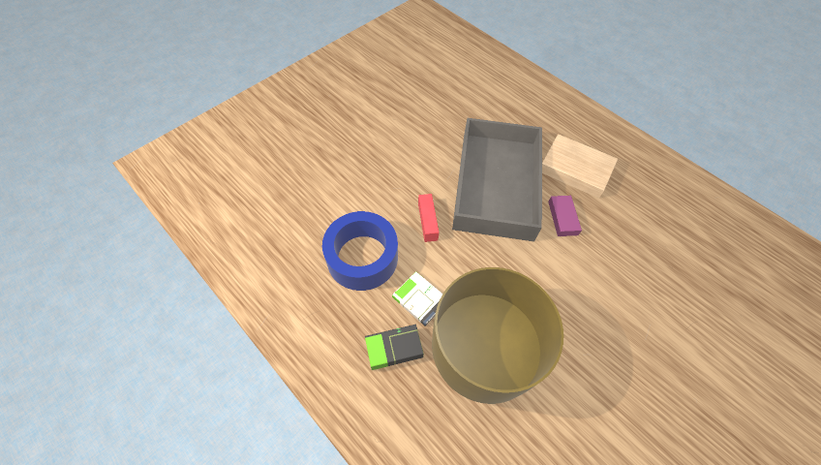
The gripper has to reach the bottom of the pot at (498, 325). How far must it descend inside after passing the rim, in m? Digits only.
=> 0.085
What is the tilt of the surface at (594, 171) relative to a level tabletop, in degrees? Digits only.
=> 0
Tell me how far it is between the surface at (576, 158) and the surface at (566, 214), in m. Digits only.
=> 0.118
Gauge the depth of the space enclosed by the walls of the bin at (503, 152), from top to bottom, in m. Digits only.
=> 0.039
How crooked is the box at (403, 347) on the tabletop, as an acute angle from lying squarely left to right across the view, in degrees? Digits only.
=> 14
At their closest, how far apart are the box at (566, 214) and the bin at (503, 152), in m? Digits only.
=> 0.022
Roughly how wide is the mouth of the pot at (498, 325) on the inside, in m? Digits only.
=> 0.151
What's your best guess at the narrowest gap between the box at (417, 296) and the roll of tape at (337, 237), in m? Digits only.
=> 0.024
